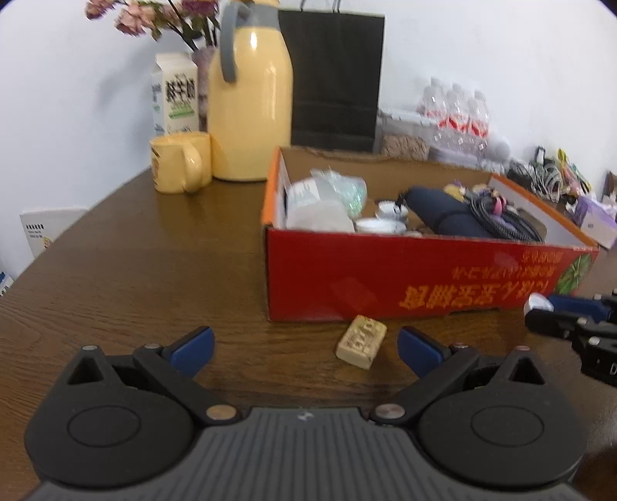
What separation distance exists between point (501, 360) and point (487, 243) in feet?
0.33

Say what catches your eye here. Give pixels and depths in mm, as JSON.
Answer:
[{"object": "worktop", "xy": [135, 270], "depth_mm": 229}, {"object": "tan block", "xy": [361, 341], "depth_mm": 164}]

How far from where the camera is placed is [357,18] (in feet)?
1.31

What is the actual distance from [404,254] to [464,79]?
682mm

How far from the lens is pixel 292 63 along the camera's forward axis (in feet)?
1.52

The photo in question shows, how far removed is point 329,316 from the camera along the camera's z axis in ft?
0.61

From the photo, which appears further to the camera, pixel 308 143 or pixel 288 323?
pixel 308 143

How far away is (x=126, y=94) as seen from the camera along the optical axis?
54.5 centimetres

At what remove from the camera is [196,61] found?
42.3 cm

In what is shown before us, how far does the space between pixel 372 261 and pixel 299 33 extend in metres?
0.51

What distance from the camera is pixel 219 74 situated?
1.138 ft

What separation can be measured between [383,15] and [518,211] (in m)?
0.43

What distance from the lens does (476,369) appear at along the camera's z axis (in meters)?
0.08

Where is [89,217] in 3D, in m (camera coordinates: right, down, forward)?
(-0.307, -0.058, 0.319)

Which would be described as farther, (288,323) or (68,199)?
(68,199)

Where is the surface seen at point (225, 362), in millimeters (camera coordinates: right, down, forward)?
(-48, 63, 160)

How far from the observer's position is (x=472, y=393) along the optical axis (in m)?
0.06

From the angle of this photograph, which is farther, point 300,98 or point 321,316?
point 300,98
